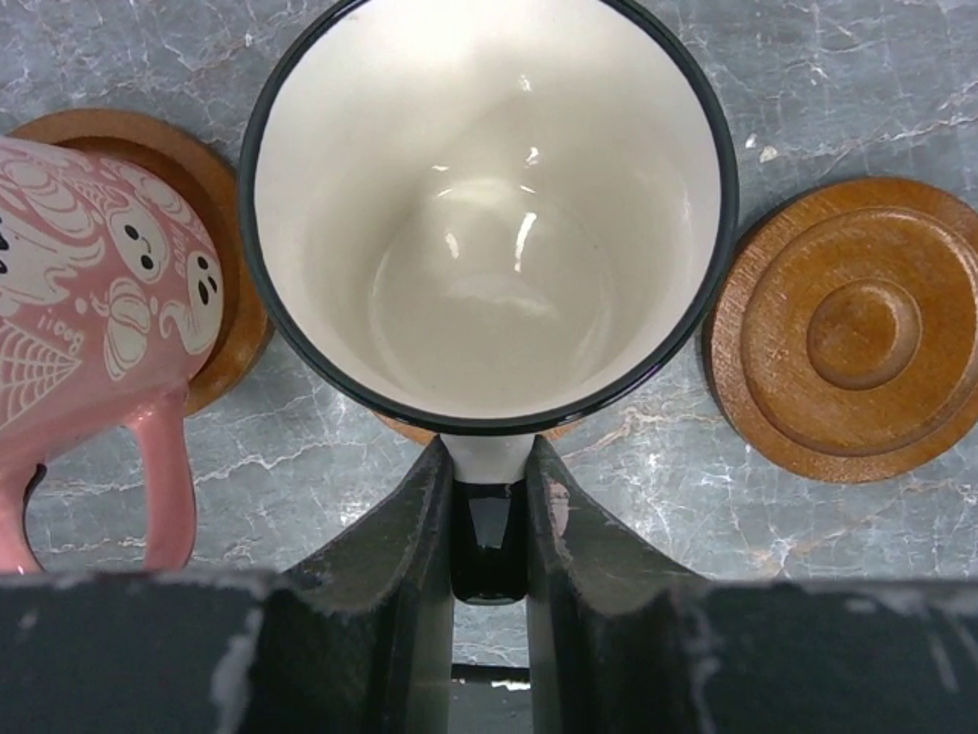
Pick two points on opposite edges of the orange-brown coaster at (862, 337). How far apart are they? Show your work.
Physical size ≈ 10.8 cm
Opposite edges: (800, 474), (928, 187)
Apparent size = √((928 - 800)² + (474 - 187)²) = 314 px
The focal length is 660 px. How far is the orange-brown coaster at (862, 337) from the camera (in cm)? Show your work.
Depth = focal length × physical size / apparent size = 660 × 10.8 / 314 = 22.7 cm
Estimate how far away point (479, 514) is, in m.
0.118
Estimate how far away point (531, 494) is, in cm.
11.0
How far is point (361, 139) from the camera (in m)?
0.134
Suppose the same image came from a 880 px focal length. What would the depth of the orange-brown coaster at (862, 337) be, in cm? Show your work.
Depth = focal length × physical size / apparent size = 880 × 10.8 / 314 = 30.3 cm
